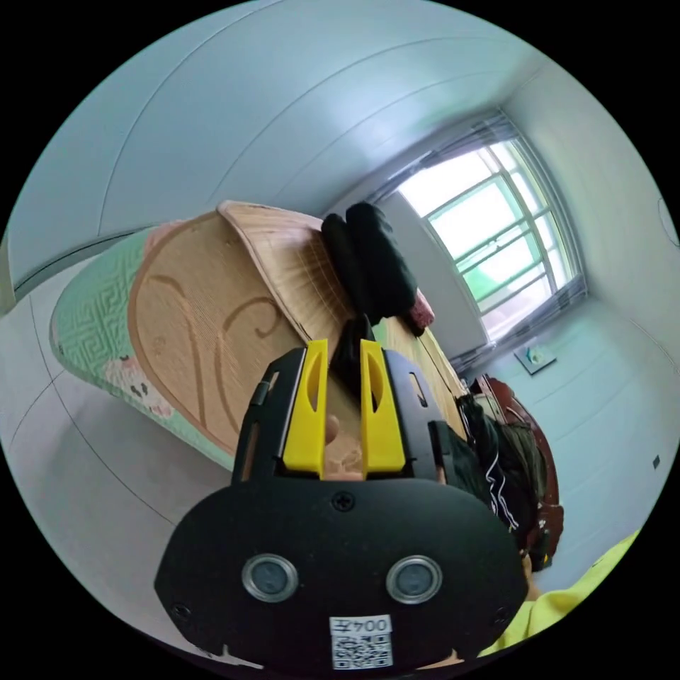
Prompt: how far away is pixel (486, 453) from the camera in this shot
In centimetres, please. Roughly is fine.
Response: The depth of pixel (486, 453) is 85 cm.

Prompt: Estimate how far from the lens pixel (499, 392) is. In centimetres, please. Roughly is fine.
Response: The z-distance from the camera to pixel (499, 392) is 204 cm.

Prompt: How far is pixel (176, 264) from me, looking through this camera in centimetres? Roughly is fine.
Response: The camera depth at pixel (176, 264) is 18 cm.

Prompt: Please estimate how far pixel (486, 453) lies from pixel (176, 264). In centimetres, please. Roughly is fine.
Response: The real-world distance between pixel (486, 453) and pixel (176, 264) is approximately 140 cm.

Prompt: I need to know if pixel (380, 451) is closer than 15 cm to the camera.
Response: Yes.

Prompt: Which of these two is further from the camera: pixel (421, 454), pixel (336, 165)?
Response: In terms of distance to the camera, between pixel (421, 454) and pixel (336, 165) the larger belongs to pixel (336, 165).

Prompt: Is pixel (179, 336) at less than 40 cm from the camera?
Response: Yes.

